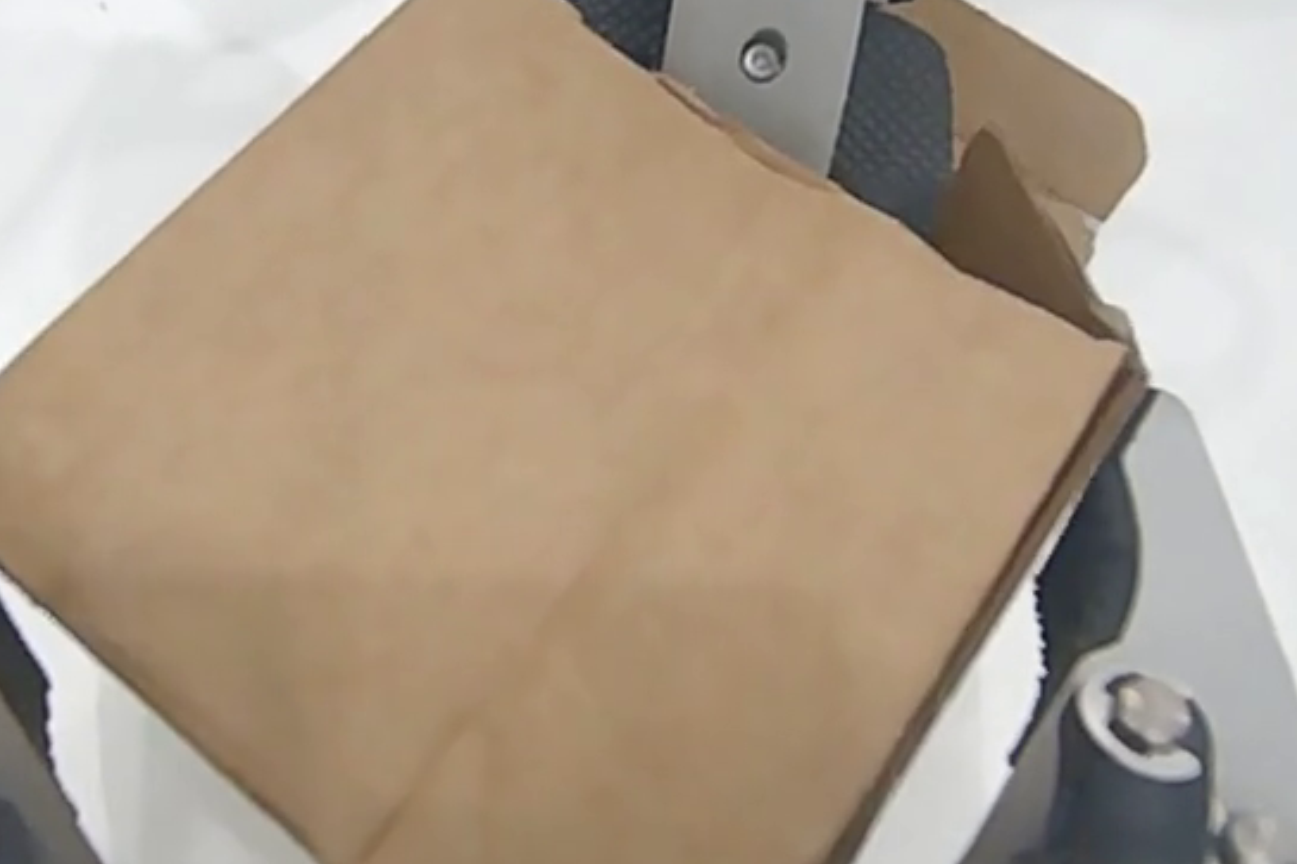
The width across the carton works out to 0.082 m.
